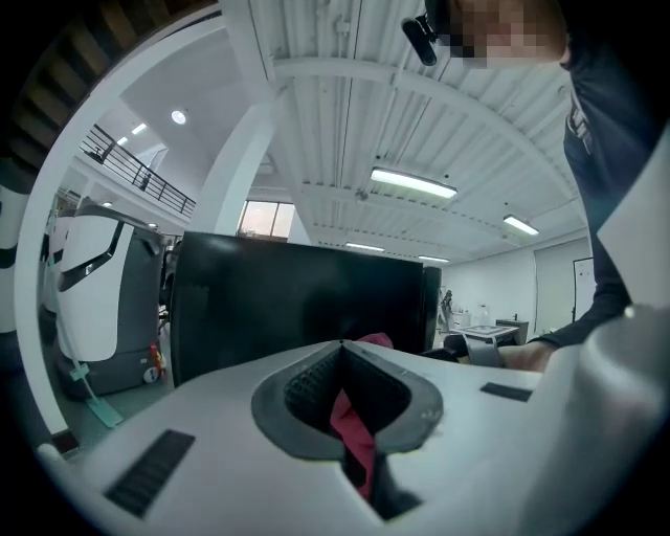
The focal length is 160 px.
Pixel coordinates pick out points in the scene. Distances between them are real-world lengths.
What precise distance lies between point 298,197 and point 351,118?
1699 mm

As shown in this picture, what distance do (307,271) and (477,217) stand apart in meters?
3.973

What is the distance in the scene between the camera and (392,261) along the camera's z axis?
0.202 m

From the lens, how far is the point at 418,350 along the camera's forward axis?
0.631 feet

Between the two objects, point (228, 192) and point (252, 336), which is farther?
point (228, 192)

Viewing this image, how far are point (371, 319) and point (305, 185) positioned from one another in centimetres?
295.1

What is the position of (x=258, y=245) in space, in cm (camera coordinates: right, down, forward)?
(-10.0, -2.3, 18.6)

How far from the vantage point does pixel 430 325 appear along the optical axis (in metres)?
0.198

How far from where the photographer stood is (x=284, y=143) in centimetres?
154.8

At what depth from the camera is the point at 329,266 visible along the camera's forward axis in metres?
0.193

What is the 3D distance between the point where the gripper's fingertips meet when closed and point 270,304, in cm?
11.2

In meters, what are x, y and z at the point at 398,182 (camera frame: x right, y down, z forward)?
(0.769, -1.034, 1.820)

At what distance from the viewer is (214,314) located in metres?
0.168

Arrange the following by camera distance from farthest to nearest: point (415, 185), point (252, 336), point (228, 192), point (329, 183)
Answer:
point (329, 183)
point (415, 185)
point (228, 192)
point (252, 336)

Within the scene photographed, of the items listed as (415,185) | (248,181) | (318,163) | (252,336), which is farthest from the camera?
(318,163)

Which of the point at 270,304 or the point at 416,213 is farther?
the point at 416,213

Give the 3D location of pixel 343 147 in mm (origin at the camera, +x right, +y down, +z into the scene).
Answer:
(78, -1523, 1793)

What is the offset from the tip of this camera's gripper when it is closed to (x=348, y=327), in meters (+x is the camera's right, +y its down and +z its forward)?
(0.005, 0.025, 0.076)

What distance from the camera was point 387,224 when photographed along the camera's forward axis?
3840 mm

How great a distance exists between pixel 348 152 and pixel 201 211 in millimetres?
1872

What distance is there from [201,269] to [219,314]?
2.55 inches

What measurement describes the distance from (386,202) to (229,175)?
2499 millimetres

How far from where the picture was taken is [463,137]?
47.78 inches

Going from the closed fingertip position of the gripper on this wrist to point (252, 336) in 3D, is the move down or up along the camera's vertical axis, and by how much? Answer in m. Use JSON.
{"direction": "down", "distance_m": 0.036}

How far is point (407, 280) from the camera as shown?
201mm

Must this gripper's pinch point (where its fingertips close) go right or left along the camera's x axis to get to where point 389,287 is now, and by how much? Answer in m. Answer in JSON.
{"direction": "right", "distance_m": 0.059}

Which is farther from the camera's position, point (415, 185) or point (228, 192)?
point (415, 185)
